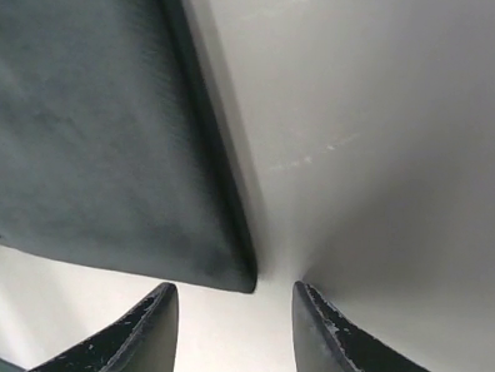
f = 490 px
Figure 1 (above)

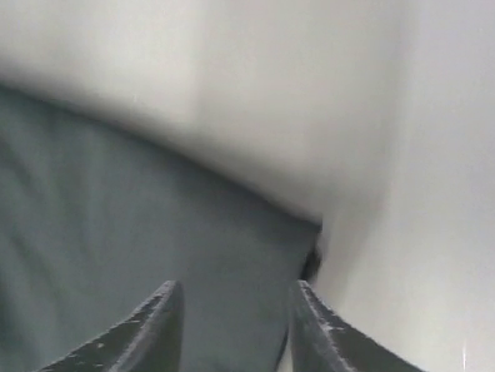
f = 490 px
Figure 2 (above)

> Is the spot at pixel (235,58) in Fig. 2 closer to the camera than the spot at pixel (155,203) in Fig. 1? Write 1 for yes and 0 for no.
0
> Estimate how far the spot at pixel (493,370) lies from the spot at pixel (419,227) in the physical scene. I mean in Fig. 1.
41 mm
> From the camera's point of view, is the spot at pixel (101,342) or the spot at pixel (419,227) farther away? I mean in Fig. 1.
the spot at pixel (419,227)
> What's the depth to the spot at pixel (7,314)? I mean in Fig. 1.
345 mm
